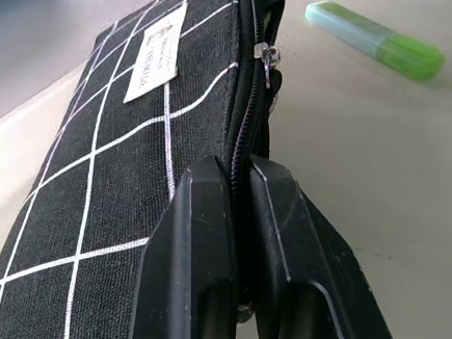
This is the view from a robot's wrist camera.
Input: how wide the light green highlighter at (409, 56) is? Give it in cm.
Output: Probably around 2.3 centimetres.
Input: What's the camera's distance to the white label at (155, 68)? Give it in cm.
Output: Roughly 17.7 centimetres.
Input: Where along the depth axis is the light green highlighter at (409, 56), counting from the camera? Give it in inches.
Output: I'd say 10.4 inches.
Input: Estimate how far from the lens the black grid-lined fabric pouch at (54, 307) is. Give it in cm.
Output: 12.9 centimetres, roughly.
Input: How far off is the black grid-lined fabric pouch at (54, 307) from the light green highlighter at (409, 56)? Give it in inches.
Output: It's about 10.0 inches.
